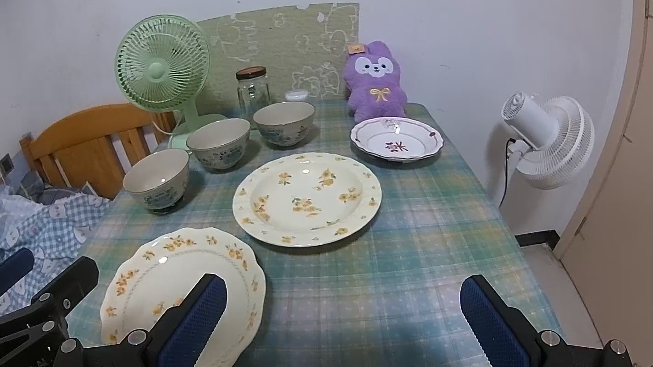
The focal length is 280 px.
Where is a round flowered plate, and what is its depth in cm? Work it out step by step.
Pixel: (307, 199)
Edge pixels: (233, 210), (380, 189)
Size in the image = sqrt((380 - 233)^2 + (210 - 189)^2) = 148 px
True size ≈ 20.1 cm
Depth = focal length * true size / size in the image = 280 * 20.1 / 148 = 38.0 cm
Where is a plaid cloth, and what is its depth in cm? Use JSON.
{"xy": [363, 348], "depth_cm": 24.3}
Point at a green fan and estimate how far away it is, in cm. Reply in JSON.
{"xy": [162, 58], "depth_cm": 41.1}
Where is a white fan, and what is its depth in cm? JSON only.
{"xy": [555, 145], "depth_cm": 57.4}
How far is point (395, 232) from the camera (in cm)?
36.5
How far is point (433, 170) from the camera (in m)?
0.477
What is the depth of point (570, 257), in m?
1.022
